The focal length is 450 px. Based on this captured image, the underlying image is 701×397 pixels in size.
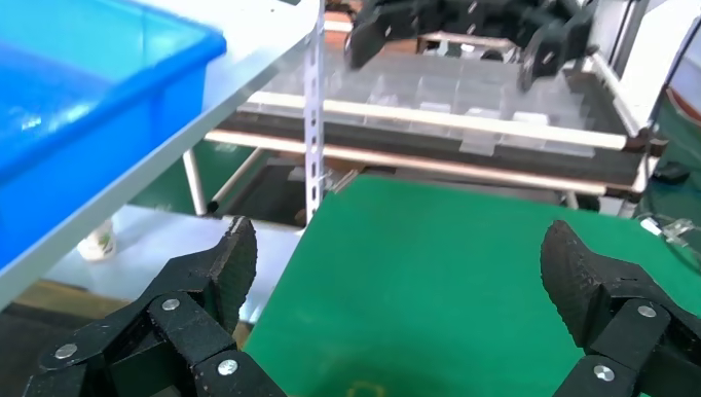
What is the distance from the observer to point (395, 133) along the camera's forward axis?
100.9cm

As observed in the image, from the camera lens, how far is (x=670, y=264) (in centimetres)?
62.9

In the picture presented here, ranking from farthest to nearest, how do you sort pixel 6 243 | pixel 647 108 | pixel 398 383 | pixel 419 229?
pixel 647 108, pixel 419 229, pixel 398 383, pixel 6 243

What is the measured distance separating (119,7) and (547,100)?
39.64 inches

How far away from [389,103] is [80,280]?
2.327 ft

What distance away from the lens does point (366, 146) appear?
100.3 cm

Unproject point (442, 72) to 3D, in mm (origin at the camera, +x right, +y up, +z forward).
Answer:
(259, 352, 1245)

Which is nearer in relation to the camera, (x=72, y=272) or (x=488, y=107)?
(x=72, y=272)

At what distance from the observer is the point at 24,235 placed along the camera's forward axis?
22.5cm

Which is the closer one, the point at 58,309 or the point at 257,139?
the point at 58,309

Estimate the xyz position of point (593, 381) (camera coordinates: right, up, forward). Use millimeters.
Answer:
(45, -34, 80)

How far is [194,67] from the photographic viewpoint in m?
0.33

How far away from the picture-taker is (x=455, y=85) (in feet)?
3.81

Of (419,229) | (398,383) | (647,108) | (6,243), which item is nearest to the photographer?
(6,243)

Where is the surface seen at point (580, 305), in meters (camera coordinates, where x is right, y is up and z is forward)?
(0.066, -0.031, 0.124)

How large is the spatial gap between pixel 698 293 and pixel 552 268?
60.7cm

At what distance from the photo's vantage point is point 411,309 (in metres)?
0.56

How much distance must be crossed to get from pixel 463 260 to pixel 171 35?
18.13 inches

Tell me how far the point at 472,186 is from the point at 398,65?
0.47 m

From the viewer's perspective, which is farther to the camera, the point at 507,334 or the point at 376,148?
the point at 376,148

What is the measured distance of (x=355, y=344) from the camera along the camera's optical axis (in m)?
0.51

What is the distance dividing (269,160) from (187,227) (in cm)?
82.7

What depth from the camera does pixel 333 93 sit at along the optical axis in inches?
43.22
